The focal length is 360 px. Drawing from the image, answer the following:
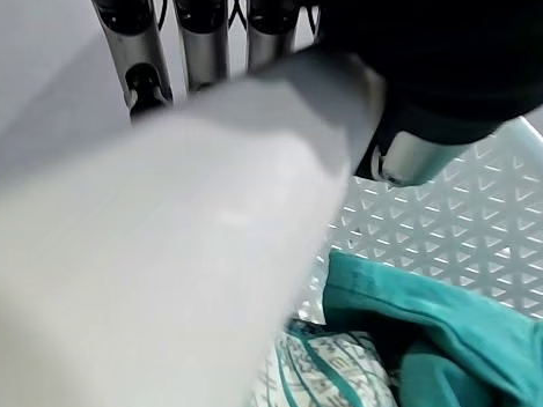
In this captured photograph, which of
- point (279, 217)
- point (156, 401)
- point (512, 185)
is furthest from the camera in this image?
point (512, 185)

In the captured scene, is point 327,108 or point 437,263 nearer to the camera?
point 327,108

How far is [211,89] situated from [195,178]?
0.072 feet

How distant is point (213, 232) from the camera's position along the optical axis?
0.066 metres

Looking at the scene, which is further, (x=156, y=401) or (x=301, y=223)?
(x=301, y=223)

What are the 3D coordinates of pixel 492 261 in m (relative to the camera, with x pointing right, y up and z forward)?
(0.118, -0.031, 0.200)

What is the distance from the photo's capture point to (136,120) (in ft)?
0.389

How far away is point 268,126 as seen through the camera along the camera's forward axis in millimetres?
75

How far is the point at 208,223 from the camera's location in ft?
0.217

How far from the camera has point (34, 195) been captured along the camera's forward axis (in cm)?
5.9

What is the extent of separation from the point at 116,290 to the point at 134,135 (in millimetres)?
29

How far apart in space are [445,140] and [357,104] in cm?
2.1

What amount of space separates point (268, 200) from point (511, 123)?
164 millimetres

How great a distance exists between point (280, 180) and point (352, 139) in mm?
25

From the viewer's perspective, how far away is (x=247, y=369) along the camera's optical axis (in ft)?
0.218

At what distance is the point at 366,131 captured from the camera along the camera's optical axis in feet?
0.298

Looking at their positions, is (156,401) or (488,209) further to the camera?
(488,209)

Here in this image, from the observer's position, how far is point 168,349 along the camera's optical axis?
0.056m

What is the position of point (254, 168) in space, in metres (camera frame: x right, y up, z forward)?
(-0.004, 0.007, 0.073)

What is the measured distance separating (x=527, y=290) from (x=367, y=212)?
9.0cm

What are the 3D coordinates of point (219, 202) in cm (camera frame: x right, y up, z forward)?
(-1.0, 0.0, 6.8)

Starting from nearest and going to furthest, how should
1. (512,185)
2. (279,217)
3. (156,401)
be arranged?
1. (156,401)
2. (279,217)
3. (512,185)

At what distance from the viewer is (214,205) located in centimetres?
6.8
